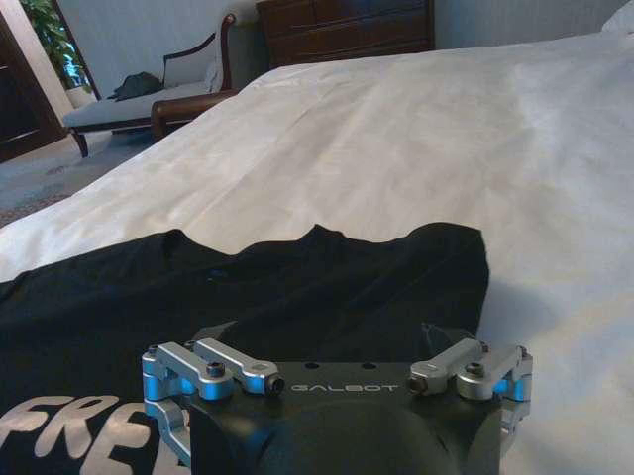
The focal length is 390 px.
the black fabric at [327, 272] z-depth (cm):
33
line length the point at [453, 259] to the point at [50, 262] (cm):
44
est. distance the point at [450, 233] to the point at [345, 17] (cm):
267
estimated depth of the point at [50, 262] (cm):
45
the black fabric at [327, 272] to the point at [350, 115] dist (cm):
49
